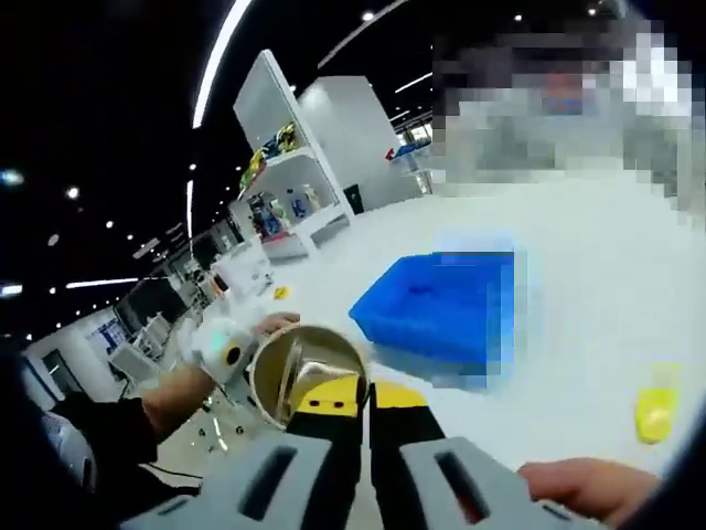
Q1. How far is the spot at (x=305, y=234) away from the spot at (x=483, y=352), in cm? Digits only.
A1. 107

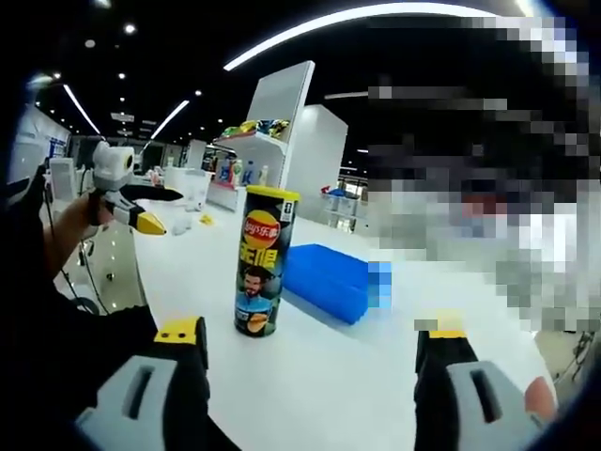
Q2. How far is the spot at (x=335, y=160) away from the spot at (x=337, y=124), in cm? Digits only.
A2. 74

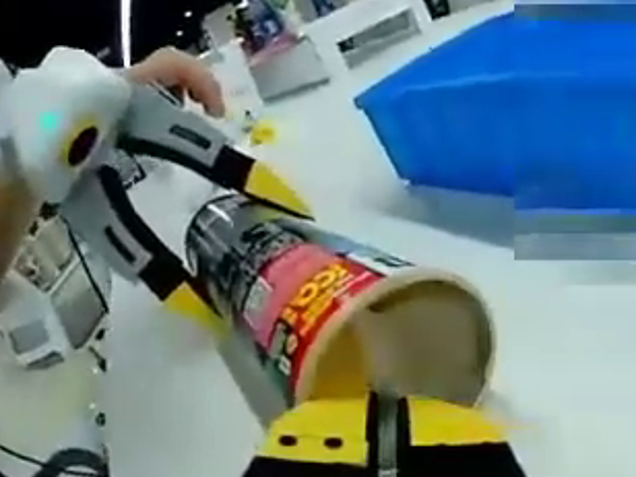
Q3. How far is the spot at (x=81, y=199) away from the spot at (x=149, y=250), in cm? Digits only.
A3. 5

